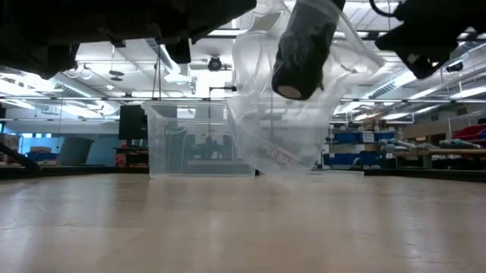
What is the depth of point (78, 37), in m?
0.224
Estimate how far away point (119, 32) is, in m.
0.227
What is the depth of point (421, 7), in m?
0.190
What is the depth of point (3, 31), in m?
0.222
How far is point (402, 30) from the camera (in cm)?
23.3
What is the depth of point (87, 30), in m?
0.218
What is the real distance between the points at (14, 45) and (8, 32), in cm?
1.4
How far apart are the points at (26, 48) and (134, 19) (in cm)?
8.8
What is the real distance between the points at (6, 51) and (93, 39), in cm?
8.2
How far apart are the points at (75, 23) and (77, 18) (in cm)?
0.5
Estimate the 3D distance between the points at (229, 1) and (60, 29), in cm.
15.1
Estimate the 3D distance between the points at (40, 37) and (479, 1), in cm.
35.3
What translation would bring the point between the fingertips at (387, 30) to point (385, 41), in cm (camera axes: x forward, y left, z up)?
1.5, -0.6, -0.4
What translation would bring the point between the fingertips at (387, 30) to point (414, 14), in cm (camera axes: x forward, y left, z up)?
-2.2, -0.8, 0.3
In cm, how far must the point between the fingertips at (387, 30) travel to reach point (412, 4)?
2.5
